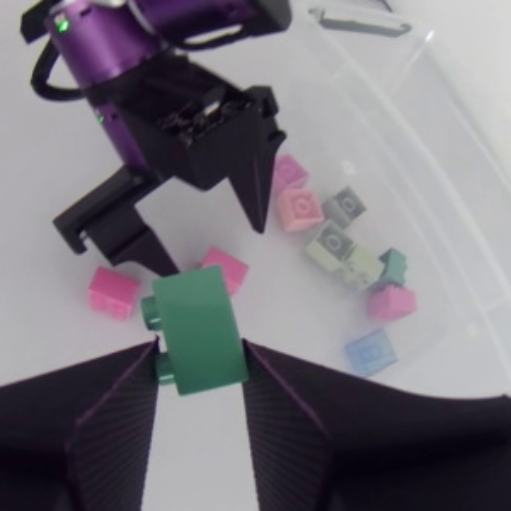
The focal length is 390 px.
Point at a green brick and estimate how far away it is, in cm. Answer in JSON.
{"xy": [200, 324], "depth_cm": 9.8}
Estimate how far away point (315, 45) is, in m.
0.194
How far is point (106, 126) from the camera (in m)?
0.202
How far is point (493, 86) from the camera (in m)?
0.513
